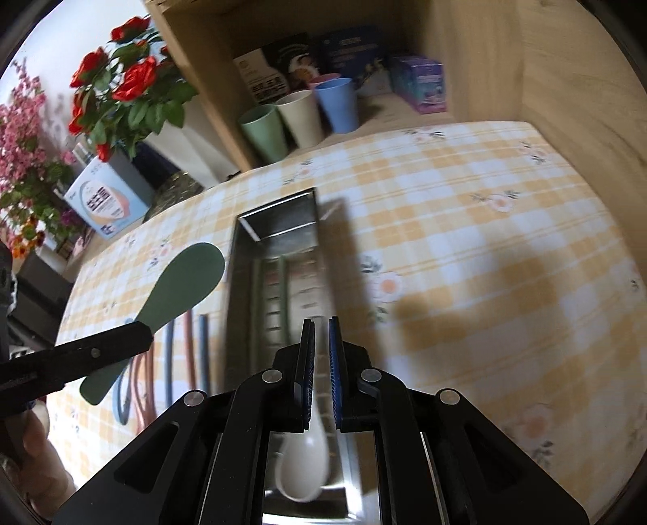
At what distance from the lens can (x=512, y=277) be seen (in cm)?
17.3

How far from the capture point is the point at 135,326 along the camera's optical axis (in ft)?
0.376

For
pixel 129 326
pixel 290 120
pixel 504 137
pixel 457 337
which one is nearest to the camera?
pixel 129 326

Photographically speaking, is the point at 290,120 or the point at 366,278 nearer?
the point at 366,278

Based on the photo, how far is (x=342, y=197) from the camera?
292 mm

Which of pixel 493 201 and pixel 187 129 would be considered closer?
pixel 493 201

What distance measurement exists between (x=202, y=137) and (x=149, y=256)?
0.759 ft

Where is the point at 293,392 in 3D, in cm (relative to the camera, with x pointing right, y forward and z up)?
(-0.8, 7.2, -3.9)

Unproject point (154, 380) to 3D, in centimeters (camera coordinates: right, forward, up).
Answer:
(-19.2, 22.4, -13.1)

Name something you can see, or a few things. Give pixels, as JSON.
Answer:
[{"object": "white spoon", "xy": [303, 465]}]

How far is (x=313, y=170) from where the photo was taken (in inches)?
13.64

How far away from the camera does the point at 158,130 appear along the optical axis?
0.269 metres

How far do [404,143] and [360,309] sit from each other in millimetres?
269

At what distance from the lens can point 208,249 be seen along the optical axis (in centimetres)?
17.4

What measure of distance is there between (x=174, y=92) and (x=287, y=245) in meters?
0.289

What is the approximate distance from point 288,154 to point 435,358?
17.00 inches

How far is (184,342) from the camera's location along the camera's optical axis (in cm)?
24.2

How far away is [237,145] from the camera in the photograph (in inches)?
14.49
